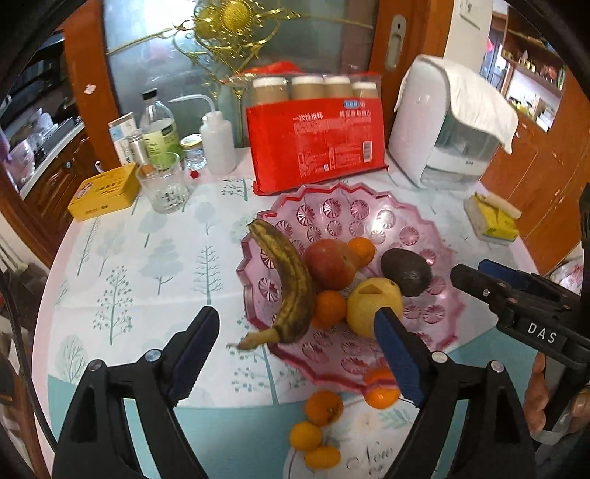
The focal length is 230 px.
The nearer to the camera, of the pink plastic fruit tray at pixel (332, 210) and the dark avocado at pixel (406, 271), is the dark avocado.
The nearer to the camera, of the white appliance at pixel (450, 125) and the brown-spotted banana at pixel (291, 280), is the brown-spotted banana.
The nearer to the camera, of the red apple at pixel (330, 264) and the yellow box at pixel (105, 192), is the red apple.
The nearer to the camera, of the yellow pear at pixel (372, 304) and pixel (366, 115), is the yellow pear at pixel (372, 304).
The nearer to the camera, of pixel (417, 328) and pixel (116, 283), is pixel (417, 328).
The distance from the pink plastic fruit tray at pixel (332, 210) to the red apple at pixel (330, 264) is 107 mm.
